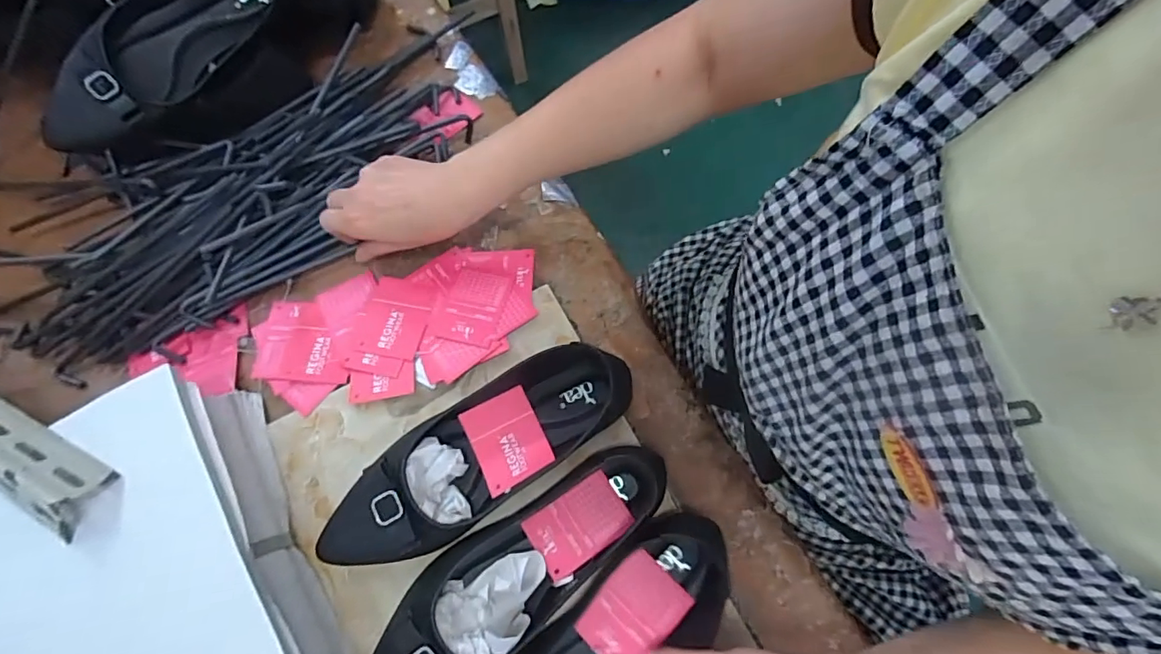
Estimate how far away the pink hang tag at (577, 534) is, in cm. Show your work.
Edges: (540, 554), (621, 498)
Real size parallel to the image plane ≈ 7.4 cm
Size in the image = sqrt((621 - 540)^2 + (554 - 498)^2) = 98 px
Focal length ≈ 520 px
Distance = focal length * real size / size in the image = 520 * 7.4 / 98 = 39.3 cm
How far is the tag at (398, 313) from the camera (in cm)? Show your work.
Edges: (406, 279), (376, 355)
Real size parallel to the image plane ≈ 7.1 cm
Size in the image = sqrt((406 - 376)^2 + (355 - 279)^2) = 82 px
Distance = focal length * real size / size in the image = 520 * 7.1 / 82 = 45.0 cm
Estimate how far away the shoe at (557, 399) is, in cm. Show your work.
Edges: (330, 564), (613, 354)
Real size parallel to the image plane ≈ 27.2 cm
Size in the image = sqrt((613 - 330)^2 + (564 - 354)^2) = 352 px
Distance = focal length * real size / size in the image = 520 * 27.2 / 352 = 40.2 cm
